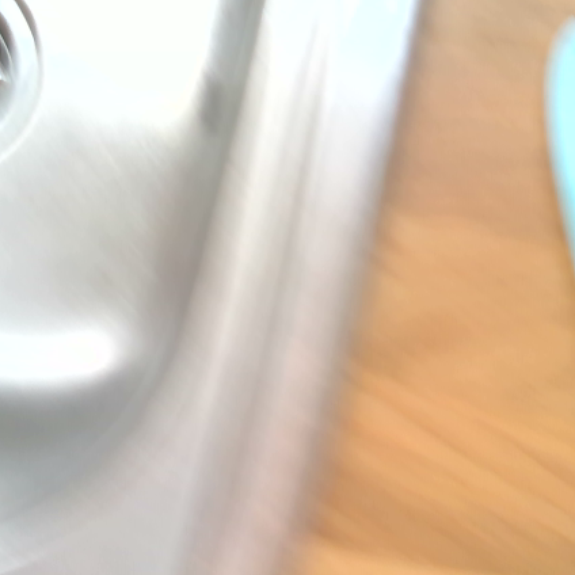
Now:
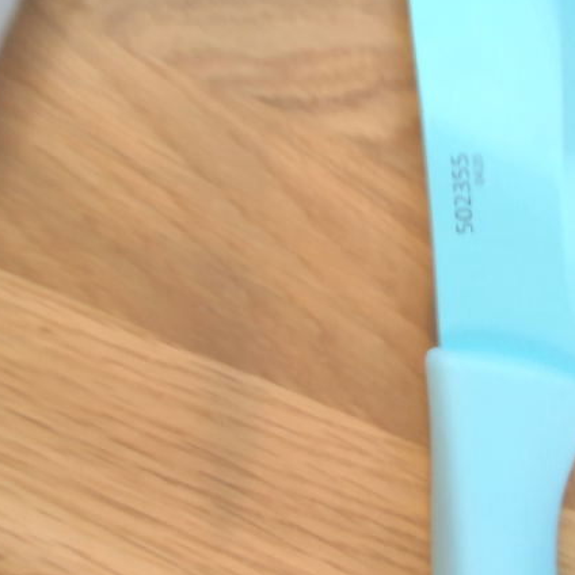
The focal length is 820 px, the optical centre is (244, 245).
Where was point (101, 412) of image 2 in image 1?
out of view
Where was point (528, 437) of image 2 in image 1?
out of view
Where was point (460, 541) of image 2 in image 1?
out of view
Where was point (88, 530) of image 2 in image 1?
out of view
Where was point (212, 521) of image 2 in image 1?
out of view
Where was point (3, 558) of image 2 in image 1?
out of view
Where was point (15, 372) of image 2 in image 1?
out of view
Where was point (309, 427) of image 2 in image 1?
out of view
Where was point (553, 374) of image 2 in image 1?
out of view
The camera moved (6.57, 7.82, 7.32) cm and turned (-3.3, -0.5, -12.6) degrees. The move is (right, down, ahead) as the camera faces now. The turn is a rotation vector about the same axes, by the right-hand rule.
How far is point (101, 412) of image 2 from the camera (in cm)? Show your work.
Match in image 1: out of view, so can't triangulate
Depth by eye: about 16.1 cm
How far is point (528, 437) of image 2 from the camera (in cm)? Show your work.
Match in image 1: out of view, so can't triangulate
Depth by eye: about 14.7 cm
